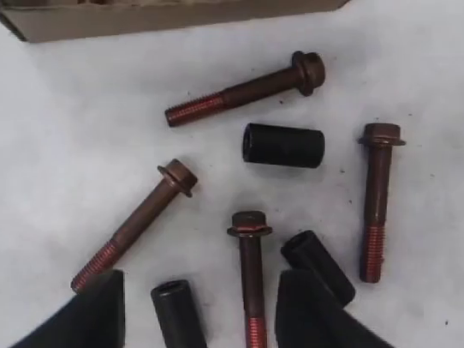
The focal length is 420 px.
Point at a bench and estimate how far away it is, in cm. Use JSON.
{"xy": [8, 171], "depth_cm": 19.1}
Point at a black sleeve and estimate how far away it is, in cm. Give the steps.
Position in the image: (179, 322)
Endpoints: (161, 329), (200, 318)
Size in the image = sqrt((200 - 161)^2 + (329 - 318)^2) = 41 px
Actual size ≈ 1.8 cm
Distance from the camera = focal length * actual size / size in the image = 420 * 1.8 / 41 = 18.4 cm
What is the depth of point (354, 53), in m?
0.204
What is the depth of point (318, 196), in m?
0.203
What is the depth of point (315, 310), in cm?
9.2
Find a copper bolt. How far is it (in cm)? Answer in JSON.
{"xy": [252, 291], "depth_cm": 19.1}
